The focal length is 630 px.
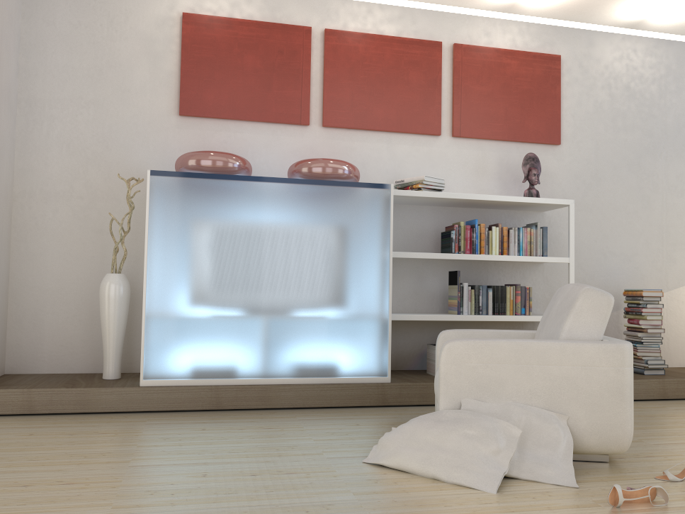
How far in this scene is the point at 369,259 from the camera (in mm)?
4387

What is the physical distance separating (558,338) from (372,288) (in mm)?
1560

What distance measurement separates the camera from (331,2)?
5123 mm

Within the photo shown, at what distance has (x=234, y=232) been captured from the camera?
4.19 m

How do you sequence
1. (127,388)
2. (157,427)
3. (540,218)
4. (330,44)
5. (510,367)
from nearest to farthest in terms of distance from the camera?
(510,367)
(157,427)
(127,388)
(330,44)
(540,218)

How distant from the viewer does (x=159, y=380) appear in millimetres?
4040

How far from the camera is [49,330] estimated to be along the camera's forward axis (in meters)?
4.54

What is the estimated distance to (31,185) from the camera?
15.0 feet

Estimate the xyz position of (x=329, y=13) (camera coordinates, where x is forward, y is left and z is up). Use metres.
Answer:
(5.12, 0.11, 1.98)

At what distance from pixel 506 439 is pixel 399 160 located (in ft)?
9.65

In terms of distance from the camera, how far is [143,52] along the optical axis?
4.78 m

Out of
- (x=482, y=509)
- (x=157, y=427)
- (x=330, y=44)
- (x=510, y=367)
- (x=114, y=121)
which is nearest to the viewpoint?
(x=482, y=509)

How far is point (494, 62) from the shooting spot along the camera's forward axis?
5377 millimetres

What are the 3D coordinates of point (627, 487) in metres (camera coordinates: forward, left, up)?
(2.49, -1.14, -0.92)

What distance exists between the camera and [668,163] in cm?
576

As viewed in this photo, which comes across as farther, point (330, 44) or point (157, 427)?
point (330, 44)

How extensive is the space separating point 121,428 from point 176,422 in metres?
0.31

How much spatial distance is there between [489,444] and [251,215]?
2.25 m

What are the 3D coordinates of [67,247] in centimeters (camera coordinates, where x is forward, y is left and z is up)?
(459, 200, 7)

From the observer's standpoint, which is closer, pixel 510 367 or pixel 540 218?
pixel 510 367

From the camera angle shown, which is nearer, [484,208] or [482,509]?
[482,509]

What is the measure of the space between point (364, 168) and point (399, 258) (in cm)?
79

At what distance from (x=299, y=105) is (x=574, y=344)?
2.97 metres
